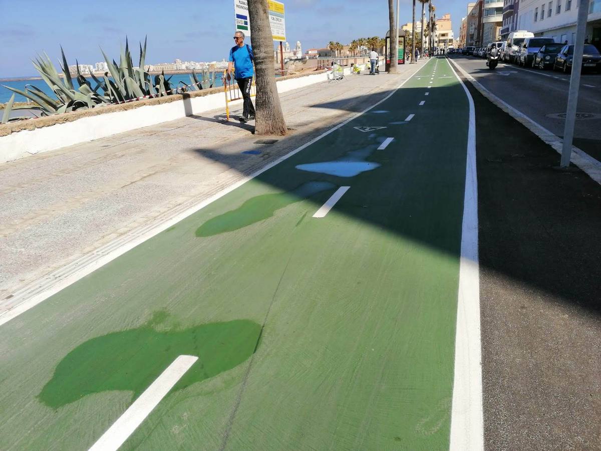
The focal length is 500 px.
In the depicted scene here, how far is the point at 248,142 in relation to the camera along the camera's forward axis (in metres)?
12.0

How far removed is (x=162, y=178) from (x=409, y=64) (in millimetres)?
65096

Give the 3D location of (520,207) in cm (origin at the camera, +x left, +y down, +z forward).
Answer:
(-279, -23, 630)

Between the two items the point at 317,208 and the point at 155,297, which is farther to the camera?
the point at 317,208

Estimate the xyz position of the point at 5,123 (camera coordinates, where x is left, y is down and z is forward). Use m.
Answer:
(6.46, -2.23, 10.86)

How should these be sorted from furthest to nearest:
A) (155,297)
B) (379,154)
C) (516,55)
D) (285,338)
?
(516,55) > (379,154) > (155,297) > (285,338)

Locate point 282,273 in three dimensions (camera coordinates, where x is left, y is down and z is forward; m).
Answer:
(0.17, 0.46, 4.71)

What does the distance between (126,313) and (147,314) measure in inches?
7.4

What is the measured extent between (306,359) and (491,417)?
1.20 m

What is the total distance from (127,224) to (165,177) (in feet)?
8.24

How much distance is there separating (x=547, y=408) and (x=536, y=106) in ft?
51.1

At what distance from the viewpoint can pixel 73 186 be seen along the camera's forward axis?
8.17m

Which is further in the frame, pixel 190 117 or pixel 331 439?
pixel 190 117

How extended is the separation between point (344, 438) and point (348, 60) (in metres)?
81.9

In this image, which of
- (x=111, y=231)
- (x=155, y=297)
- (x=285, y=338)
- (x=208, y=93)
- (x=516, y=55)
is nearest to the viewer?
(x=285, y=338)

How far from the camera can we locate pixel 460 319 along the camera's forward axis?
3795 millimetres

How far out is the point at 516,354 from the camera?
11.0 ft

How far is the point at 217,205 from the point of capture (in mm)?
7031

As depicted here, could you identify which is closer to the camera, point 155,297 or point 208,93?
point 155,297

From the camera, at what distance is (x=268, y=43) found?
475 inches

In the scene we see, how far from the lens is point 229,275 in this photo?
15.5ft

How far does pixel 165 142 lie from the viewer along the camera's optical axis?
12008 millimetres

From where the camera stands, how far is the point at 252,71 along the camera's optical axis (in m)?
13.6
